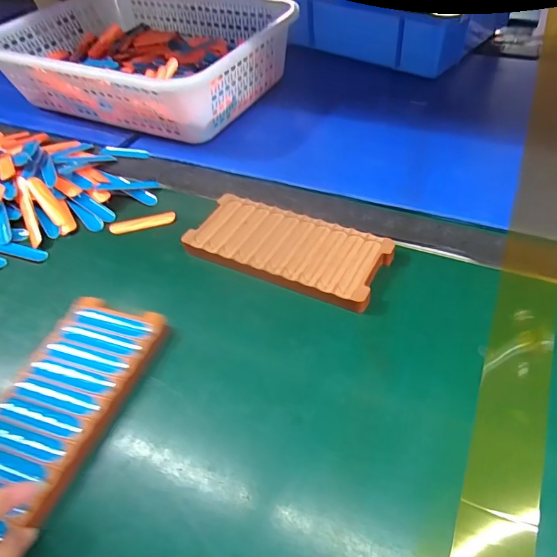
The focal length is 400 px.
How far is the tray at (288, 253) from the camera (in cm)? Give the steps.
Edge pixels: (184, 234), (370, 298)
Physical size ~ 17.3 cm
Apparent size = sqrt((370 - 184)**2 + (298 - 234)**2) = 197 px
Depth = focal length * physical size / apparent size = 400 * 17.3 / 197 = 35.1 cm
